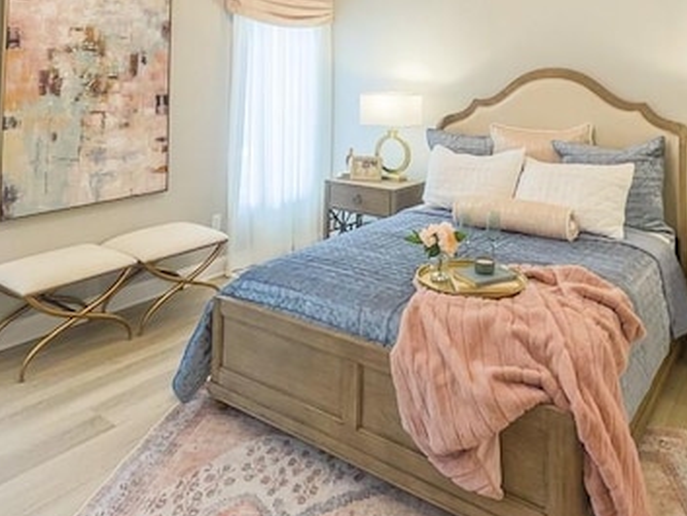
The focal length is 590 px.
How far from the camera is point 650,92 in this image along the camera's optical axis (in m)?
3.18

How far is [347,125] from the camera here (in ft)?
15.2

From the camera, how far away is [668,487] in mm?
2046

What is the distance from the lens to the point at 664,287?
2.53 m

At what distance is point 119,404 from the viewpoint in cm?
262

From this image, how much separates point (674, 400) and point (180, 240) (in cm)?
260

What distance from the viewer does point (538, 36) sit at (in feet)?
11.5

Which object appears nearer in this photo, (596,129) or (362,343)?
(362,343)

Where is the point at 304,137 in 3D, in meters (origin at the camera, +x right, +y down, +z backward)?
(-0.30, -0.96, -4.54)

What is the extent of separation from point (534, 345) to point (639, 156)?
1.80m

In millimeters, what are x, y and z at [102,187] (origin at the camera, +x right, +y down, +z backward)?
(-1370, -413, -3381)

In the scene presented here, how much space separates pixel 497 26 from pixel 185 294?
2.68 m

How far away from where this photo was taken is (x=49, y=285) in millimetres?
2772

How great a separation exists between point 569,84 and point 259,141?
6.99 ft

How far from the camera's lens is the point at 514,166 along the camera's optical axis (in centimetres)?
308

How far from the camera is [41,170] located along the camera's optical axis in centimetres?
311

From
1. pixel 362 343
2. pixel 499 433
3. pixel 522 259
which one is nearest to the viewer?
pixel 499 433

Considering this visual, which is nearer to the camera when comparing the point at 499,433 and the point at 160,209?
the point at 499,433

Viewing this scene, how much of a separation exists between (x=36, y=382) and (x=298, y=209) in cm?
231

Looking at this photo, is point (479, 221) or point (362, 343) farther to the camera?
point (479, 221)

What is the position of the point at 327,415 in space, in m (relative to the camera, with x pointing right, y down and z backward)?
(-0.05, 0.54, -2.12)

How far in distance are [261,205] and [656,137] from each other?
2638 millimetres

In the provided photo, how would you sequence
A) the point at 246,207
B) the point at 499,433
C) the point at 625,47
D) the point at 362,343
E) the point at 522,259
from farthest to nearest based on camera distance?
the point at 246,207 > the point at 625,47 > the point at 522,259 > the point at 362,343 > the point at 499,433
